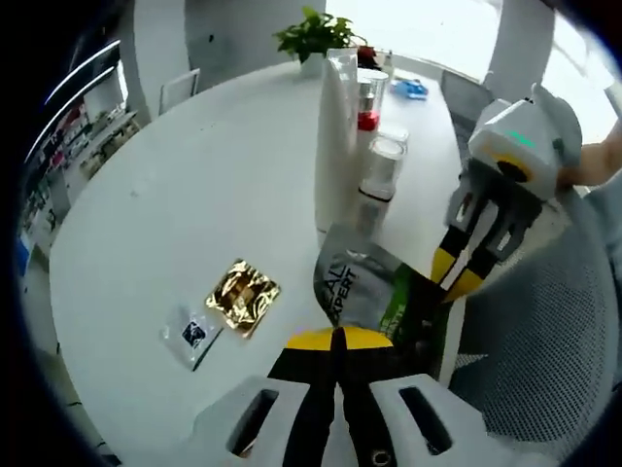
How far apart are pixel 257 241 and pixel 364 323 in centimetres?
15.0

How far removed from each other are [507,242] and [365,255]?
0.125m

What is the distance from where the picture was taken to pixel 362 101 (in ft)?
0.441

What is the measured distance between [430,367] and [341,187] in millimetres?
176

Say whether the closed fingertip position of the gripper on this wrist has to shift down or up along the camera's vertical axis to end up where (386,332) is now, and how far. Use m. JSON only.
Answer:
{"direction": "down", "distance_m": 0.019}

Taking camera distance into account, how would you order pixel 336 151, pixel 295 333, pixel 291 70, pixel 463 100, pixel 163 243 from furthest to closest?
pixel 463 100 > pixel 291 70 > pixel 163 243 > pixel 295 333 > pixel 336 151

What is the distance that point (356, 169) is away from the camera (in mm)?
144

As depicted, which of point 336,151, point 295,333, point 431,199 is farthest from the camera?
point 431,199

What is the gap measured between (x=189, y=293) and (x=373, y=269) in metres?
0.194

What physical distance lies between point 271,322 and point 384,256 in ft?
0.386

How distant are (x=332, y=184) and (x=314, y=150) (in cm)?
21.9

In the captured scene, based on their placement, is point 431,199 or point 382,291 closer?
point 382,291

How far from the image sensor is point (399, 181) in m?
0.293

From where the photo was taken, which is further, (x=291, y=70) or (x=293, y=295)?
(x=291, y=70)

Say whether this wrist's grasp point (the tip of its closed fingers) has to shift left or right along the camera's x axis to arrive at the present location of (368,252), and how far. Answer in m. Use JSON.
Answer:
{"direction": "right", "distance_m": 0.029}

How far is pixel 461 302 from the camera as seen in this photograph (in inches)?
7.46

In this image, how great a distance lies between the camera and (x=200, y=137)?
1.229ft

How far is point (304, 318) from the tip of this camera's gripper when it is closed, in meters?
0.063

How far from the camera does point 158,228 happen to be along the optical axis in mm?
228

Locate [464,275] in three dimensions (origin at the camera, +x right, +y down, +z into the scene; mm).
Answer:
(113, 31, 147)

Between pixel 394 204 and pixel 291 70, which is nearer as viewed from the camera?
pixel 394 204

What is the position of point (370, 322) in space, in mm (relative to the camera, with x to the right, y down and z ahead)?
(28, 59, 136)

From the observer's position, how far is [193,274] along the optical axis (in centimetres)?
19.5

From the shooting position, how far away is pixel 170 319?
0.162 m

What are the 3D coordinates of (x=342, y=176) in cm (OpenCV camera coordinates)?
(0.8, -4.4, 13.9)

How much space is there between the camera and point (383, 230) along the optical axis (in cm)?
23.9

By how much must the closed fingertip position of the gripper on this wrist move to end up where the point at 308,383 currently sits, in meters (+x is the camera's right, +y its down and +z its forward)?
(-0.005, -0.001, -0.066)
